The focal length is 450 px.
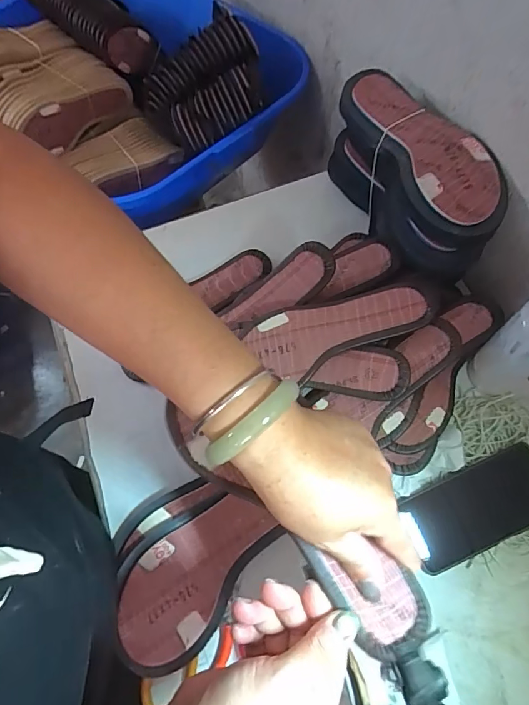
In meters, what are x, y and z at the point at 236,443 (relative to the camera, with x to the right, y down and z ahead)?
(-0.016, 0.051, 0.249)

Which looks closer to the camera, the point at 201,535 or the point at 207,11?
the point at 201,535

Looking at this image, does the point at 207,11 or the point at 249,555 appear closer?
the point at 249,555

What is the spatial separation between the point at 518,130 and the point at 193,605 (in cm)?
56.6

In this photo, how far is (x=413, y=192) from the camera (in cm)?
47.3

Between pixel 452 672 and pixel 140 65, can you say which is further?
pixel 140 65

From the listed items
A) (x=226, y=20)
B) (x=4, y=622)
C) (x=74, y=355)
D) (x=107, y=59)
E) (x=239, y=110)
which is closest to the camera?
(x=4, y=622)

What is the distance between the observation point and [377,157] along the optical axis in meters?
0.532

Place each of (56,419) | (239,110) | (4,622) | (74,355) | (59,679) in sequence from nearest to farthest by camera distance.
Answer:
(4,622) → (59,679) → (56,419) → (74,355) → (239,110)

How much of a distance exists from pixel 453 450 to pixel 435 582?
0.136 meters

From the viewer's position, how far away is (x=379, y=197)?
57.1cm

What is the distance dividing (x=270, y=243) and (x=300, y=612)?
0.482m

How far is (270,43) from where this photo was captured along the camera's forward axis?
0.796 meters

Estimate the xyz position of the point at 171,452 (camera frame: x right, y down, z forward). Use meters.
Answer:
(-0.108, 0.116, 0.517)

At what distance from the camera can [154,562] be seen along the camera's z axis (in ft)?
1.453

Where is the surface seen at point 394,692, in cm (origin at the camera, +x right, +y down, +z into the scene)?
(8.1, 21.0, 27.6)

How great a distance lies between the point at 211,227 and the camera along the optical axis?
64.4 cm

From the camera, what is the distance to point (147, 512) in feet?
1.573

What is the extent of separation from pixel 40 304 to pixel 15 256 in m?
0.032

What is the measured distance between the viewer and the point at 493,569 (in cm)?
46.6

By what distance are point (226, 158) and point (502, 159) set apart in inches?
16.33

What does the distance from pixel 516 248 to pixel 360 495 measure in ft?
1.247

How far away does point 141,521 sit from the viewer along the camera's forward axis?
1.561 ft
